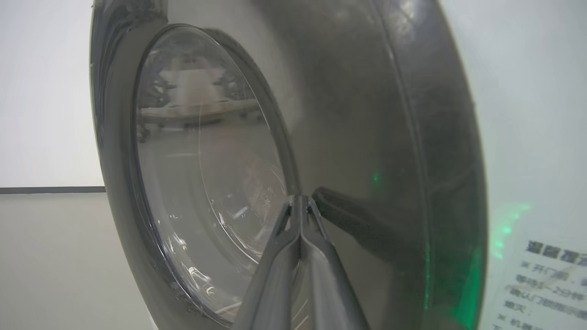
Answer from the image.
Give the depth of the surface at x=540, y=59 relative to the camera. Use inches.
2.3 inches
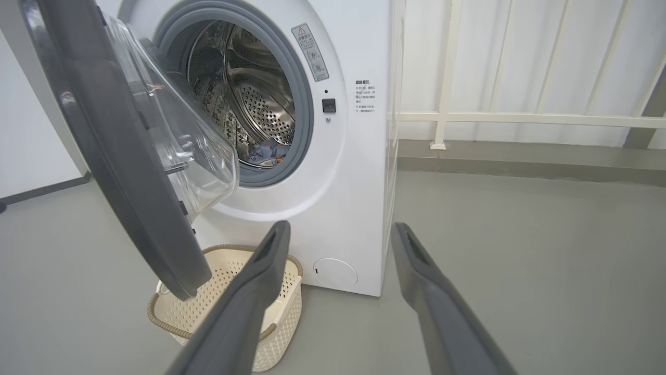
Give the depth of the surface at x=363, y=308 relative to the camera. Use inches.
22.3 inches
